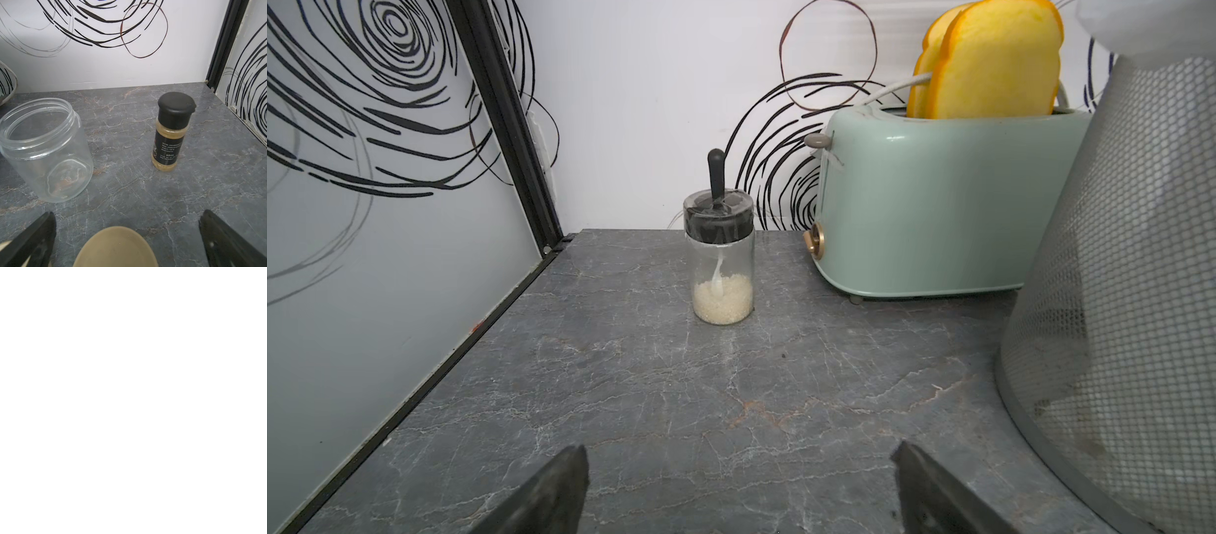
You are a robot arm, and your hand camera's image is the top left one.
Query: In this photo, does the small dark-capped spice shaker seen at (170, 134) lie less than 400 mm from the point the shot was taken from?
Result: Yes.
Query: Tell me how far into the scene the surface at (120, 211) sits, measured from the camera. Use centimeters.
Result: 19.0 cm.
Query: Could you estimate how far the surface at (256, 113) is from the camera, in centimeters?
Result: 34.1 cm.
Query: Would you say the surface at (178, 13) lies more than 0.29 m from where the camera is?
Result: Yes.
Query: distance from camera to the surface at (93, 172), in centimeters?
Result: 23.1 cm.
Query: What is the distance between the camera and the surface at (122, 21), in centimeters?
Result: 37.4 cm.
